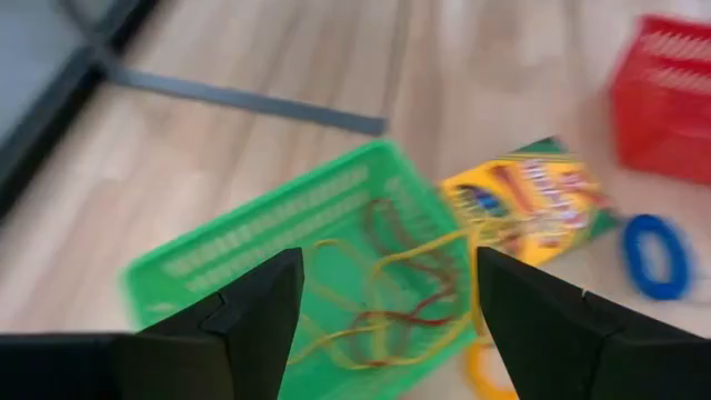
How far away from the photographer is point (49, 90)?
265 millimetres

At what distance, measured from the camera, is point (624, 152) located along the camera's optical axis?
266 mm

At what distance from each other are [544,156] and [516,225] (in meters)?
0.059

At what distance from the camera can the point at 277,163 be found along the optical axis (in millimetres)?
263

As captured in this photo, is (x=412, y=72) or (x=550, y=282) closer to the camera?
(x=550, y=282)

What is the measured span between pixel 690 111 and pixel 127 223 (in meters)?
0.446

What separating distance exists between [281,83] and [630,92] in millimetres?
273

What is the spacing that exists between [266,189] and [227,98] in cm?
9.0

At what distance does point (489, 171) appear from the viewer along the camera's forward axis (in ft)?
0.770

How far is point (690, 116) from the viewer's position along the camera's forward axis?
29.7 cm

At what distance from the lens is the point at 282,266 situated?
0.296 feet

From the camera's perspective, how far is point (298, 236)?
0.226m

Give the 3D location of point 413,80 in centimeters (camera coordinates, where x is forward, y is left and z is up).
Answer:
(30.6, -4.7, 10.5)

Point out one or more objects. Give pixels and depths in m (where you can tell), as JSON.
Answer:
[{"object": "blue loop band", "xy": [654, 256]}, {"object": "red tray", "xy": [667, 93]}, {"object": "crayon box", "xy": [532, 208], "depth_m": 0.224}]

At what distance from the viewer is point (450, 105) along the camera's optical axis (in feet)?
0.968

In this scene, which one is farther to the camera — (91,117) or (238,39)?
(238,39)

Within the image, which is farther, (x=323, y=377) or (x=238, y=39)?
(x=238, y=39)

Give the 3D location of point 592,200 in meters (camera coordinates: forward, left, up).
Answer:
(0.228, -0.149, 0.002)
